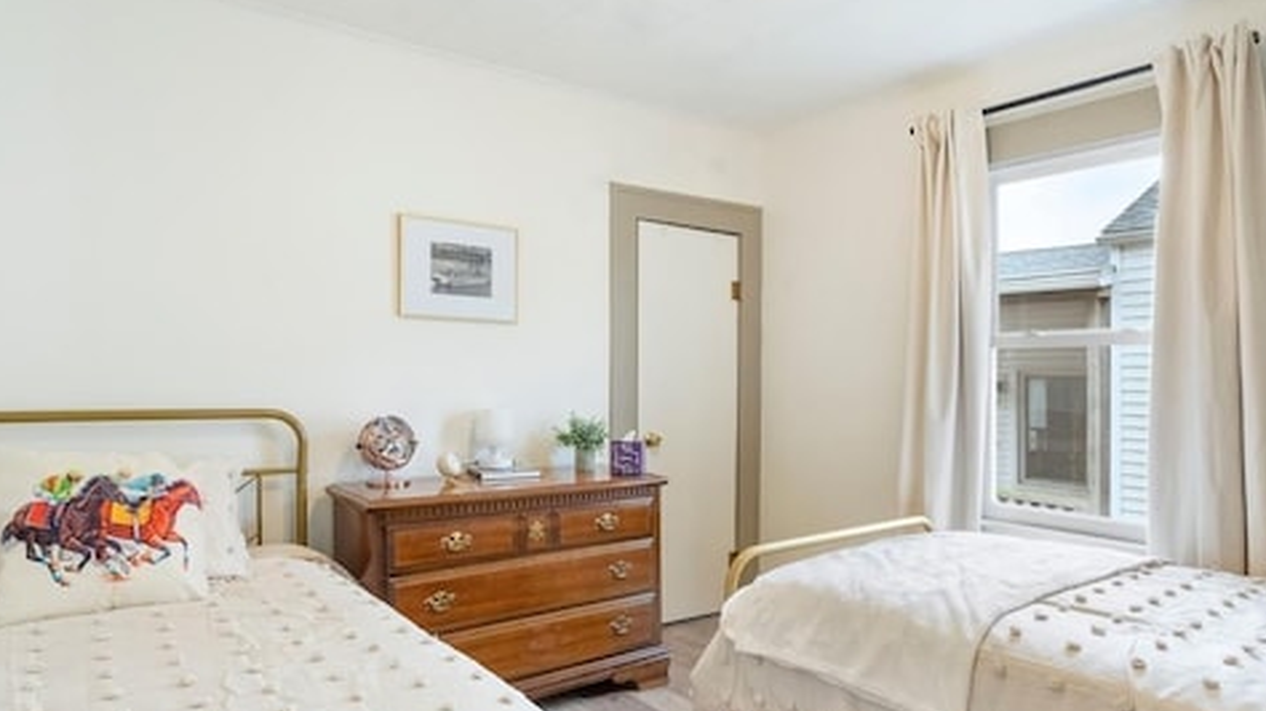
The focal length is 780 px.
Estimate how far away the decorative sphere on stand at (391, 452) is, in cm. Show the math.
Edges: (390, 414), (390, 490)
Physical size ≈ 27.5 cm
Apparent size = 490 - 414 = 76 px
Distance from the camera = focal length × physical size / apparent size = 780 × 27.5 / 76 = 282.2 cm
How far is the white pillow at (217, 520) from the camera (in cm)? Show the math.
Edges: (210, 461), (233, 578)
Physical size ≈ 34.7 cm
Apparent size = √((233 - 210)² + (578 - 461)²) = 119 px
Distance from the camera = focal length × physical size / apparent size = 780 × 34.7 / 119 = 227.4 cm
